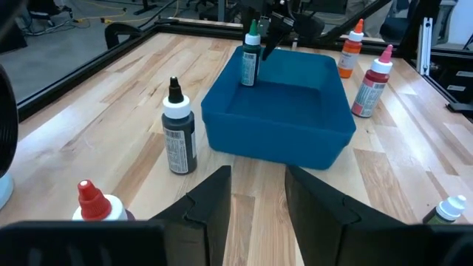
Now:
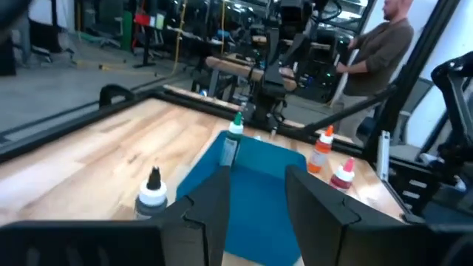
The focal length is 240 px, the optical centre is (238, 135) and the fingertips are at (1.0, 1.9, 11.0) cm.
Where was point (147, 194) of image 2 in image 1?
[170, 106]
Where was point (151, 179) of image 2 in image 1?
[171, 91]
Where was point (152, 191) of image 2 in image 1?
[175, 103]
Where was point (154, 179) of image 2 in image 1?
[174, 89]
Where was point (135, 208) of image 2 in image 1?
[164, 128]
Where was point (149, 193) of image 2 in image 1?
[173, 106]
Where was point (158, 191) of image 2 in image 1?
[181, 102]
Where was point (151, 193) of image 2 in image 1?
[175, 105]
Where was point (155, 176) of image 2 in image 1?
[174, 86]
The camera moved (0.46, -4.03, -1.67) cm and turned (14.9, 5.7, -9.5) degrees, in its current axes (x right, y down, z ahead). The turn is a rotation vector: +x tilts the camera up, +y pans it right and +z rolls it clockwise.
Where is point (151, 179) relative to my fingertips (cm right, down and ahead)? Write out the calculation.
Same point in image 1: (171, 91)
Lens distortion: small
With the camera's turn undone = (171, 91) rotated by (-14.9, -5.7, 9.5) degrees = (149, 141)
Disparity in y = 141 − 179 = -38 px
Pixels from centre = 141 − 135 = 6 px
Depth = (focal length × move down − pixels from centre × move ahead) / disparity = (240 × (-4.03) − 6 × (-1.67)) / (-38) = (-967.2 − (-10.02)) / (-38) = -957.18 / (-38) = 25.2 cm
Right of the camera = (x − centre x) × depth / focal length = (151 − 238) × 25.2 / 240 = -9.1 cm
Down from the camera = (y − centre y) × depth / focal length = (179 − 135) × 25.2 / 240 = 4.6 cm
Offset = (right, down, depth) − fingertips = (-9.1, 4.6, 25.2) − (1.0, 1.9, 11.0) = (-10.1, 2.7, 14.2) cm
Would the fingertips close on that exact spot? no
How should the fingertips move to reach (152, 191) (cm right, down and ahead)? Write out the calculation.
Same point in image 1: (175, 103)
Lens distortion: small
With the camera's turn undone = (175, 103) rotated by (-14.9, -5.7, 9.5) degrees = (150, 153)
Disparity in y = 153 − 191 = -38 px
Pixels from centre = 153 − 135 = 18 px
Depth = (focal length × move down − pixels from centre × move ahead) / disparity = (240 × (-4.03) − 18 × (-1.67)) / (-38) = (-967.2 − (-30.06)) / (-38) = -937.14 / (-38) = 24.7 cm
Right of the camera = (x − centre x) × depth / focal length = (152 − 238) × 24.7 / 240 = -8.9 cm
Down from the camera = (y − centre y) × depth / focal length = (191 − 135) × 24.7 / 240 = 5.8 cm
Offset = (right, down, depth) − fingertips = (-8.9, 5.8, 24.7) − (1.0, 1.9, 11.0) = (-9.9, 3.9, 13.7) cm
Would the fingertips close on that exact spot? no
